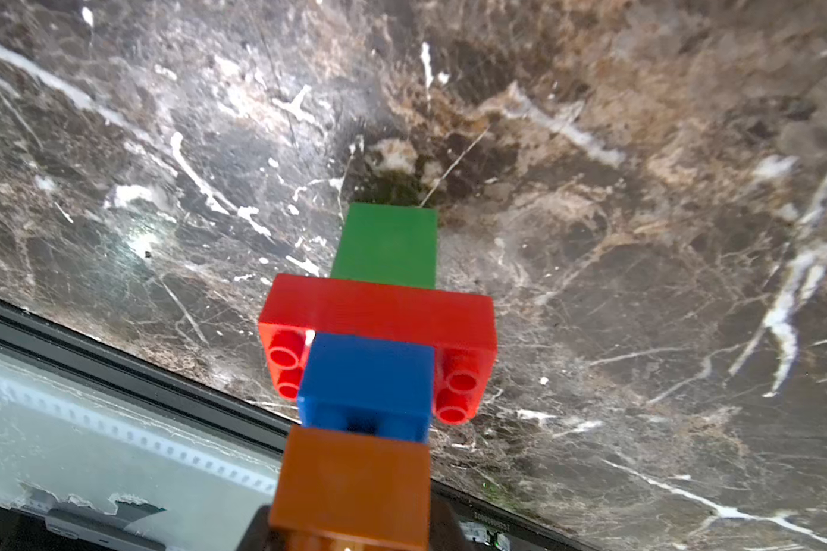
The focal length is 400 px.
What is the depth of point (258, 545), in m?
0.078
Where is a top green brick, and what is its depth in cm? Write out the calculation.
Location: (388, 242)
Endpoints: (340, 239), (437, 249)
Span in pixels = √((437 − 340)² + (249 − 239)²) = 98 px
Actual span ≈ 3.2 cm
Depth = focal length × actual span ÷ span in pixels = 400 × 3.2 ÷ 98 = 13.1 cm
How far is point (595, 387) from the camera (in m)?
0.195
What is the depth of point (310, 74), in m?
0.120
